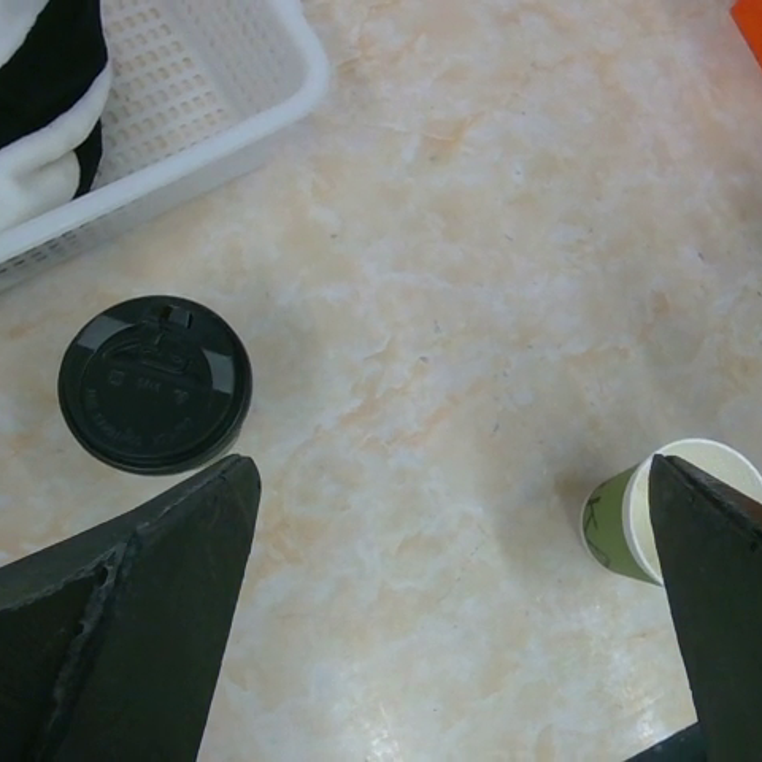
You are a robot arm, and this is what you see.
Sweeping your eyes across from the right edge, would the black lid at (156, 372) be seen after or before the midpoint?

After

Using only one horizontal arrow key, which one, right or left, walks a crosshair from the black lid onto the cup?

Right

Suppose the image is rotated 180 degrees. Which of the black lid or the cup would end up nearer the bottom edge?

The black lid

